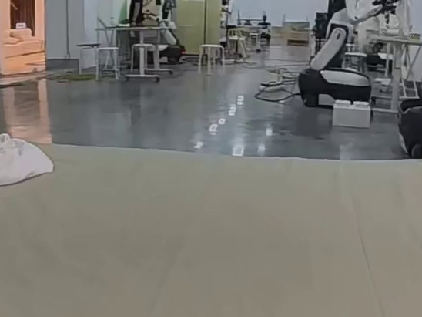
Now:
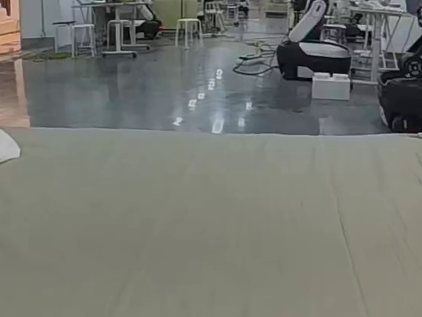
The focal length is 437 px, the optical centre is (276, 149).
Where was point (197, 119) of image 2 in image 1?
[218, 143]
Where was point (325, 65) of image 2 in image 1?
[346, 92]
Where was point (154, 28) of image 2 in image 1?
[177, 52]
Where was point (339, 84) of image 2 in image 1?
[359, 112]
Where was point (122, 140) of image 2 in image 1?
[151, 160]
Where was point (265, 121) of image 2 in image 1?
[286, 146]
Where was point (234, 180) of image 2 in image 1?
[259, 199]
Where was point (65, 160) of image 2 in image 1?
[97, 176]
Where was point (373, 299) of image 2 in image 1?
[389, 309]
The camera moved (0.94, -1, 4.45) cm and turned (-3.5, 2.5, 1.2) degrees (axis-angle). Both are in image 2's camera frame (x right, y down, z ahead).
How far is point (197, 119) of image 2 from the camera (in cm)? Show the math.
In image 1: (218, 143)
Lens distortion: small
Corrected for the turn = (218, 143) rotated by (3.5, -2.5, -1.2) degrees = (198, 118)
Shift in x = 198 - 197 = 1 px, too small to triangulate
Estimated depth: about 295.6 cm
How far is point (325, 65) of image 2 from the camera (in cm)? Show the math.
In image 1: (346, 92)
Lens distortion: small
Corrected for the turn = (346, 92) rotated by (3.5, -2.5, -1.2) degrees = (326, 64)
Shift in x = 326 - 325 = 1 px, too small to triangulate
Estimated depth: about 393.8 cm
